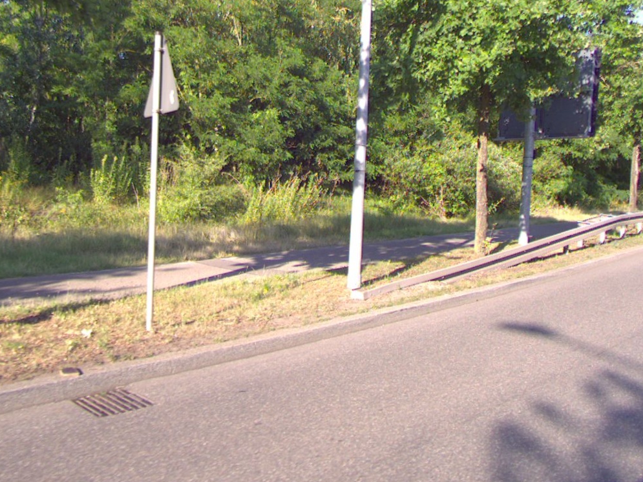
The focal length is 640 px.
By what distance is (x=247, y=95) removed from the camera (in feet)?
69.5

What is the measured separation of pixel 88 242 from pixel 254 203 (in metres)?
7.09

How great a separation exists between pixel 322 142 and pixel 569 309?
14438 mm

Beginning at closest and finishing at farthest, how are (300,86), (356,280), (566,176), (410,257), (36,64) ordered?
(356,280), (410,257), (300,86), (36,64), (566,176)

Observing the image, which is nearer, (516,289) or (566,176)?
(516,289)

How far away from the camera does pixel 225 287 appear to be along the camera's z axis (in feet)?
27.5

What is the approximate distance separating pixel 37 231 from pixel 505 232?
41.8ft

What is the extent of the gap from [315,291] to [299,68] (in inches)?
603

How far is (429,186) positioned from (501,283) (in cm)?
1452

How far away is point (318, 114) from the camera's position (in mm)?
23087

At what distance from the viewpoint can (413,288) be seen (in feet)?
30.0

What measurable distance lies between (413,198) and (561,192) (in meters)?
13.4

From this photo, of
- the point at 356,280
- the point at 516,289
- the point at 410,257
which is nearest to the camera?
the point at 356,280

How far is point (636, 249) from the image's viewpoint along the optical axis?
1684cm

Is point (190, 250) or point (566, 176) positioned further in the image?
point (566, 176)

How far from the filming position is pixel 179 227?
47.0ft

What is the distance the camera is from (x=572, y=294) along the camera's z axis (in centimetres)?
1019

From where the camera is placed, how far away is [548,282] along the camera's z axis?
11.4 metres

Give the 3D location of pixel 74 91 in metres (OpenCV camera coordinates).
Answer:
(-7.46, -4.34, 18.38)

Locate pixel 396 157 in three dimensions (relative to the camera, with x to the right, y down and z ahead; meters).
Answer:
(2.69, -2.99, 24.16)

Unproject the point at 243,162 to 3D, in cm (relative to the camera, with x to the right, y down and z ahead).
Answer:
(-250, -241, 2034)

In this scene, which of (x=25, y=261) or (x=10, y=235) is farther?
(x=10, y=235)

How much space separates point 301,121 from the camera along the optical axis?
21.0 m
